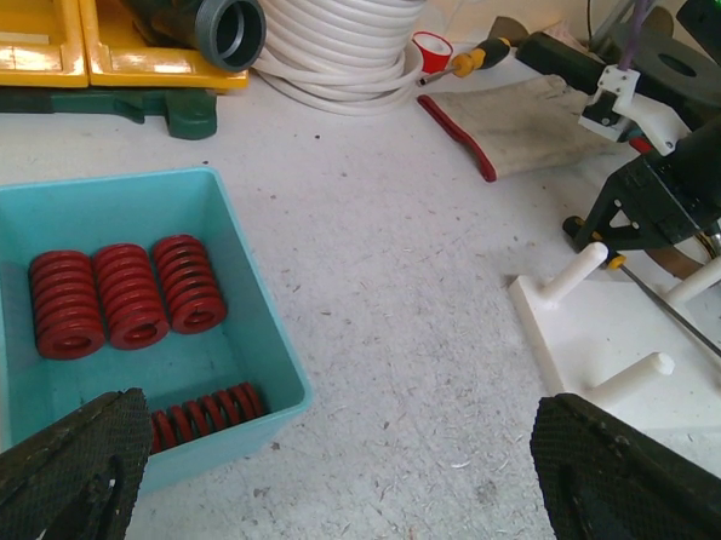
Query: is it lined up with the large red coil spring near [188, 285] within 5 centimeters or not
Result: No.
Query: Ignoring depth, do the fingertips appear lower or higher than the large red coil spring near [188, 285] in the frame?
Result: Lower.
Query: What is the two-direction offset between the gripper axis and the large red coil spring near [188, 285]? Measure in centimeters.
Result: left: 8.6, down: 5.3
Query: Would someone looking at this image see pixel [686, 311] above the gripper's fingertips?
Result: Yes.
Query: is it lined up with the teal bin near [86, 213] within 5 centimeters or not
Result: No.
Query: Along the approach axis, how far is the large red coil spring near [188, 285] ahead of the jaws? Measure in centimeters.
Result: 15.1
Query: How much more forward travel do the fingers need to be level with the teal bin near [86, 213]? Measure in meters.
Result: 0.156
